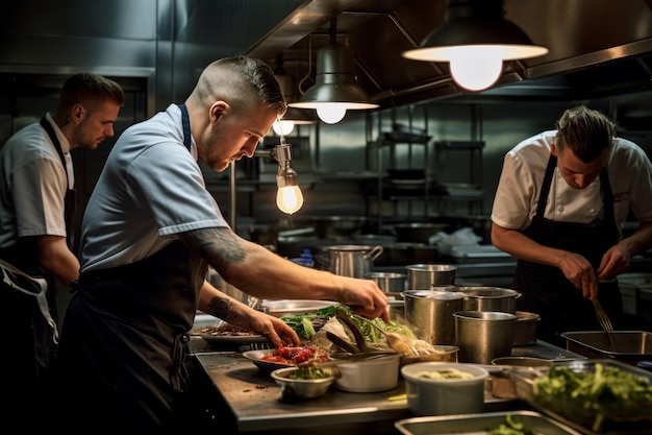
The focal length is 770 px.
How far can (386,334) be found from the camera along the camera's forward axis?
7.65ft

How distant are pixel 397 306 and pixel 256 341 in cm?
63

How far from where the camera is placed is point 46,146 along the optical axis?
374 cm

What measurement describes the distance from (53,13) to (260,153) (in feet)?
10.7

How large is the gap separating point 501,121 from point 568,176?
15.3ft

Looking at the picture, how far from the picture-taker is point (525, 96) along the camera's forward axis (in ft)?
23.2

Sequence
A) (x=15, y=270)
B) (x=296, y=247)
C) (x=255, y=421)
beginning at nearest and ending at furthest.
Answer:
(x=255, y=421) → (x=15, y=270) → (x=296, y=247)

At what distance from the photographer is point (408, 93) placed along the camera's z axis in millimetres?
3906

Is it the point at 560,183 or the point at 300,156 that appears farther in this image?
the point at 300,156

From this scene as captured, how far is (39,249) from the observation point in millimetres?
3652

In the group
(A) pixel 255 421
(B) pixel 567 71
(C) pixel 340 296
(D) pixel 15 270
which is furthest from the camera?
(D) pixel 15 270

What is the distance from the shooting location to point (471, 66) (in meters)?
2.01

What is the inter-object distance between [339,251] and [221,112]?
1389 mm

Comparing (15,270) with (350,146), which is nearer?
(15,270)

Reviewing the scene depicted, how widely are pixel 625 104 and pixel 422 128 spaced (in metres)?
1.93

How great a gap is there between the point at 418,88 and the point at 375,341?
1.64 meters

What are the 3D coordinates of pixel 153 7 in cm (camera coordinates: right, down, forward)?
(-140, -170, 629)

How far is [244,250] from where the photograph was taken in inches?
84.4

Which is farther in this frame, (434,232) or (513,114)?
(513,114)

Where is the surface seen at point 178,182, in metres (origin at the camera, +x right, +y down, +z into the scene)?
(-0.41, -0.10, 2.17)

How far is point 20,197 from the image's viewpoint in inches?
142

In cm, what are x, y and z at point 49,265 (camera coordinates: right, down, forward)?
(-130, 23, 365)

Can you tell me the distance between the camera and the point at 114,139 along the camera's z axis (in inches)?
245
